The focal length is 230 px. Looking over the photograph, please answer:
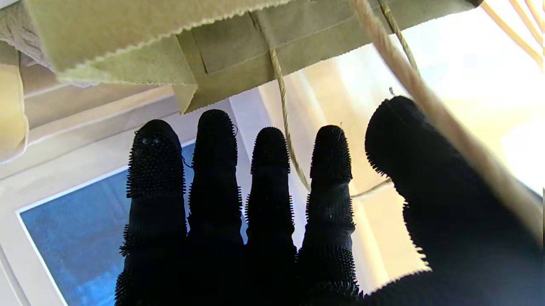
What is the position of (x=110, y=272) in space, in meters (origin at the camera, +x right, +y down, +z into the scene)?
(-0.178, 0.131, 0.259)

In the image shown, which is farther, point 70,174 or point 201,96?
point 70,174

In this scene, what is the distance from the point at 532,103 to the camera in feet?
0.97

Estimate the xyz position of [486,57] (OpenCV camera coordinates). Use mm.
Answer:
(282, -128, 297)

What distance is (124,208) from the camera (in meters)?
0.26

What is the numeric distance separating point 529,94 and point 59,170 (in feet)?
1.88

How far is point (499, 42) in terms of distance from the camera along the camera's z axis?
301 millimetres

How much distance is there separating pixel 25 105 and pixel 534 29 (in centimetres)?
64.1

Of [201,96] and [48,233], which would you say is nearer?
[201,96]

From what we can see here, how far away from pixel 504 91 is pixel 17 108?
58.2 centimetres

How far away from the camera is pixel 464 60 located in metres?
0.29

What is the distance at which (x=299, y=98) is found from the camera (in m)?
0.27

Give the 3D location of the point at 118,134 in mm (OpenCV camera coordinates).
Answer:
(-162, -23, 250)

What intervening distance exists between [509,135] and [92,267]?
0.52 m

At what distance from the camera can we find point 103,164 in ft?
0.82

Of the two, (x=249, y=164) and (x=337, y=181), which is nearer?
(x=337, y=181)

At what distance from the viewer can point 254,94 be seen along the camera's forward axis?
26.6cm

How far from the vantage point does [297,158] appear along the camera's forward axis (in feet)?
0.87

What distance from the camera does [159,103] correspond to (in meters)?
0.26

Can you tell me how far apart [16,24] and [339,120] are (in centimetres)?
42.0

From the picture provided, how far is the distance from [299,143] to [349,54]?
0.13 metres

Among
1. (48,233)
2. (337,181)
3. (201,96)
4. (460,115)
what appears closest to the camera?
(337,181)

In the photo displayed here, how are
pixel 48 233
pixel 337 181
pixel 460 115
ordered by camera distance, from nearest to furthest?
pixel 337 181, pixel 48 233, pixel 460 115
